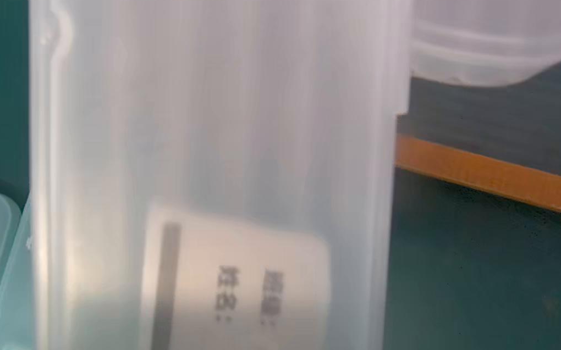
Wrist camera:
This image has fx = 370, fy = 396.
viewer distance to point x=544, y=252:
12 inches
real distance point x=549, y=230 to point x=424, y=263:
3 inches
point x=549, y=230 camera distance:
12 inches
point x=252, y=71 distance from lens:
3 inches
point x=505, y=44 compared to point x=513, y=144, nearer:
Point x=505, y=44
